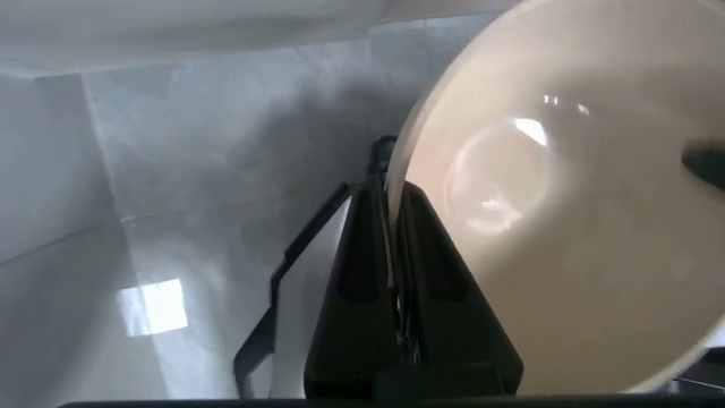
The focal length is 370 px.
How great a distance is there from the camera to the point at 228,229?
626mm

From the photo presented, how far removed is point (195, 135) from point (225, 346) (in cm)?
40.2

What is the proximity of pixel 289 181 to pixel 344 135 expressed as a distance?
0.121 m

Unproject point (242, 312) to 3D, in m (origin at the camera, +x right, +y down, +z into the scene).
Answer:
(-0.224, 0.196, 0.686)

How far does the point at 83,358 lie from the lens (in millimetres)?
486

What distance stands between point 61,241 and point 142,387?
0.296 meters

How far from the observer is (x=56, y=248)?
461 millimetres

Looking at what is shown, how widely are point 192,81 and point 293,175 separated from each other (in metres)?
0.208

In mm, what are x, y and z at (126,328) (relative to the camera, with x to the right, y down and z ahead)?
(-384, 196, 591)

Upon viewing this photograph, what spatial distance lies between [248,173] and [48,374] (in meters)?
0.359

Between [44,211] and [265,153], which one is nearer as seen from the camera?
[44,211]

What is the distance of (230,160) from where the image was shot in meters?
0.594

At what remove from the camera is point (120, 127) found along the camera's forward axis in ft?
1.818

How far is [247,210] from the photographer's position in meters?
0.621

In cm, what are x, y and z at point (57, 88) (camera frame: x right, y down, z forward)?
(-41.2, -15.9, 48.9)

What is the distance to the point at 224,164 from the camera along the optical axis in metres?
0.594

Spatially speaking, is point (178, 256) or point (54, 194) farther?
point (178, 256)

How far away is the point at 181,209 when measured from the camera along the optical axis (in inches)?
23.73

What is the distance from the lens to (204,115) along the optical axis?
56.8 centimetres

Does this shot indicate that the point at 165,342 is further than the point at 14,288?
Yes

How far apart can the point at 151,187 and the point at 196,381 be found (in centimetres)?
39.4
